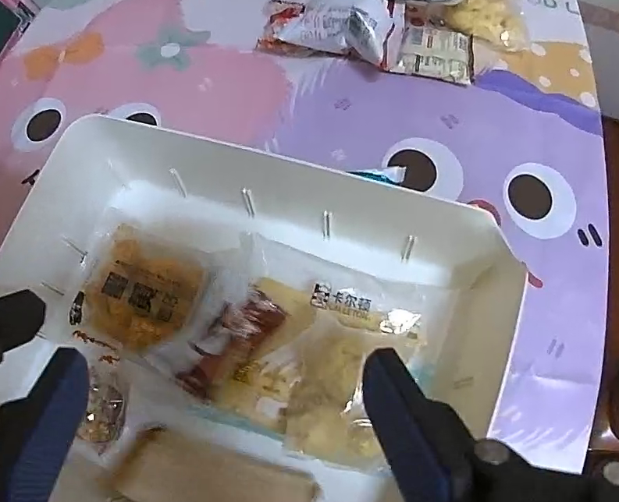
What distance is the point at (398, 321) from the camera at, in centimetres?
roughly 30.6 cm
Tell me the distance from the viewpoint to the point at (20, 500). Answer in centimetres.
roughly 6.5 cm
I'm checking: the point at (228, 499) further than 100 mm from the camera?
yes
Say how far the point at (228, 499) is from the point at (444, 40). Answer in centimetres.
roughly 41.0 cm
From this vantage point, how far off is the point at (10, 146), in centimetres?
roughly 40.5 cm
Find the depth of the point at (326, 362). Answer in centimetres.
roughly 26.4 cm
